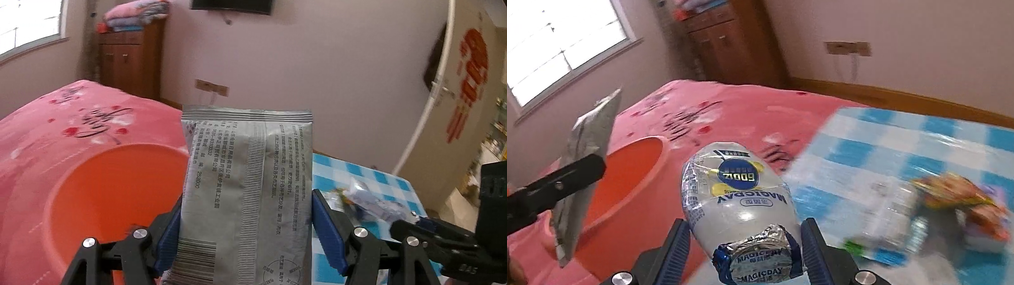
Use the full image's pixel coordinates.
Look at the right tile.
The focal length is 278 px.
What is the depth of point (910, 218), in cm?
23.7
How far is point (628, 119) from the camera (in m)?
1.480
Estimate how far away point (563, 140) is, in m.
2.290
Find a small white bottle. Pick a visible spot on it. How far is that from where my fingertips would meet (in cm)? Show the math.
Where the fingertips would meet: at (750, 232), depth ~ 12.9 cm
Small white bottle: at (737, 209), depth ~ 11.3 cm
Ahead = object depth - fingertip depth = 11.3 - 12.9 = -1.6 cm
Right of the fingertips ~ -0.6 cm
Down from the fingertips ~ -1.4 cm
Total distance = sqrt(ahead**2 + right**2 + down**2) = sqrt((-1.6)**2 + (-0.6)**2 + (-1.4)**2) = 2.2 cm
